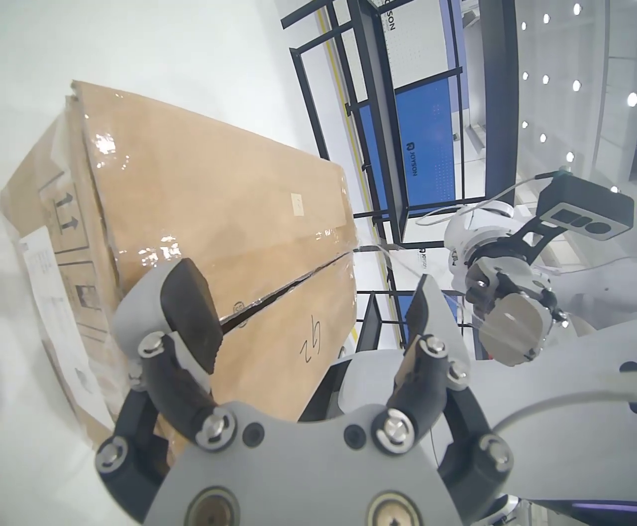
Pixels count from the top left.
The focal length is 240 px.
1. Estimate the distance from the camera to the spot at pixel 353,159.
2.87 m
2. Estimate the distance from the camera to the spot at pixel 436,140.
2.48 m
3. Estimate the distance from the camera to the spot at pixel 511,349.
0.19 m
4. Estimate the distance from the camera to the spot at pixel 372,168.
2.89 m
